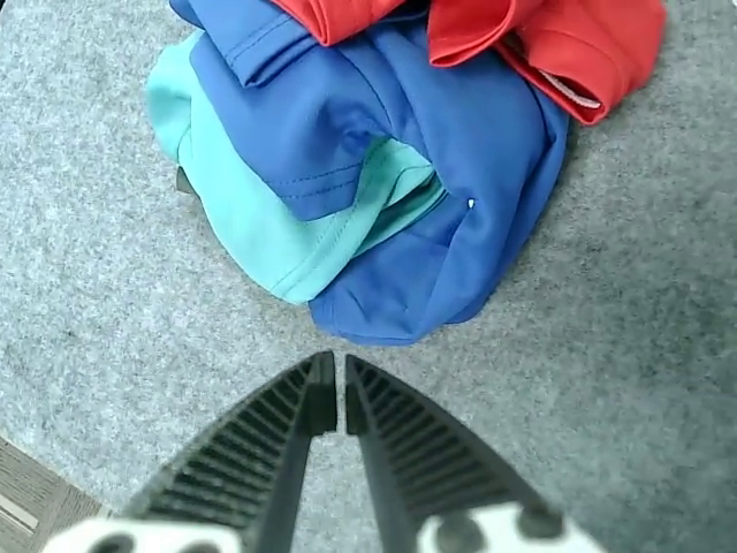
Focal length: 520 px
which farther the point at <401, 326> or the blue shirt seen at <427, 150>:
the point at <401, 326>
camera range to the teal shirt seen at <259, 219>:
0.23 meters
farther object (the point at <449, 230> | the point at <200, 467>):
the point at <449, 230>
